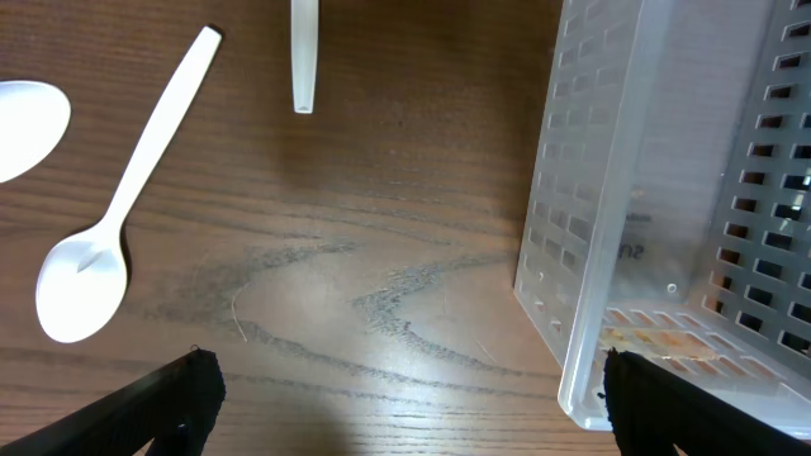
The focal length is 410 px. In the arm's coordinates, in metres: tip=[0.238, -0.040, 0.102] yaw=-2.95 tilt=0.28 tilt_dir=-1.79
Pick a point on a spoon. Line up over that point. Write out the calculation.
Spoon: pixel (34, 105)
Where the gripper would land: (381, 251)
Error right in the picture: about -0.150 m
Error up in the picture: about 0.068 m
Picture right, in the arm's axes = (cos(yaw), sin(yaw)) = (cos(-2.95), sin(-2.95)) = (-0.982, -0.190)
Picture up, in the arm's axes = (-sin(yaw), cos(yaw)) = (0.190, -0.982)
Move = error right * picture right + error up * picture up = -0.150 * (-0.982, -0.190) + 0.068 * (0.190, -0.982) = (0.160, -0.038) m
Goal = tip + move = (0.238, -0.040) + (0.160, -0.038) = (0.398, -0.078) m
Length of the move = sqrt(0.160^2 + (-0.038)^2) = 0.164 m
Lined up before the move (within 0.02 m)? 0.164 >= 0.02, so no
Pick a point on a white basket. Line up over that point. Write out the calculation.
White basket: pixel (665, 264)
Where the gripper would land: (381, 251)
Error right in the picture: about 0.155 m
Error up in the picture: about -0.010 m
Picture right, in the arm's axes = (cos(yaw), sin(yaw)) = (cos(-2.95), sin(-2.95)) = (-0.982, -0.190)
Picture up, in the arm's axes = (-sin(yaw), cos(yaw)) = (0.190, -0.982)
Move = error right * picture right + error up * picture up = 0.155 * (-0.982, -0.190) + (-0.010) * (0.190, -0.982) = (-0.154, -0.020) m
Goal = tip + move = (0.238, -0.040) + (-0.154, -0.020) = (0.084, -0.060) m
Length of the move = sqrt((-0.154)^2 + (-0.020)^2) = 0.155 m
Lined up before the move (within 0.02 m)? 0.155 >= 0.02, so no
